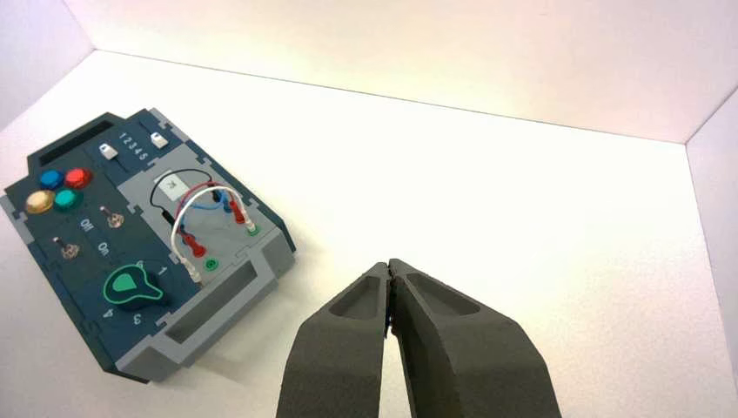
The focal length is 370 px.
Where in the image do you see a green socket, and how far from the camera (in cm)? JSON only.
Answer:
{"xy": [255, 231], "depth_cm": 41.6}

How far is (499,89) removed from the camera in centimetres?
57.5

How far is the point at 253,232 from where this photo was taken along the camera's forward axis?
0.415 meters

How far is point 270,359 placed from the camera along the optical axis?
42.5 cm

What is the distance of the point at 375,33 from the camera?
564 mm

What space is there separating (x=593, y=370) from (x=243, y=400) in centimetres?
38.3

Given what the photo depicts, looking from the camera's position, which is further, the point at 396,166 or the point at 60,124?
the point at 60,124

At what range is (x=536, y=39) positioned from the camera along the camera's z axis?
499mm

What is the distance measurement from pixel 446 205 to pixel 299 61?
365 millimetres

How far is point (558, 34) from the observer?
19.11 inches

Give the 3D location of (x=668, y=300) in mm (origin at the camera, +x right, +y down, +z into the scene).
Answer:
(363, 107, 436)

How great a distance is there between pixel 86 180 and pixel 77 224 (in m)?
0.064

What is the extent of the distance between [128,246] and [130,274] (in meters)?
0.058

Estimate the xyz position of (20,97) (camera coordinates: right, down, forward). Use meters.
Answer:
(-0.638, -0.210, 0.684)

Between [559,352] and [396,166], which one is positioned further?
[396,166]

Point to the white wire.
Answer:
(187, 205)

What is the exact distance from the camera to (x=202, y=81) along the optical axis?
2.334 feet

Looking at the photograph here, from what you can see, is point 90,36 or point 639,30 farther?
point 90,36

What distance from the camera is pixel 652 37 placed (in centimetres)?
45.7
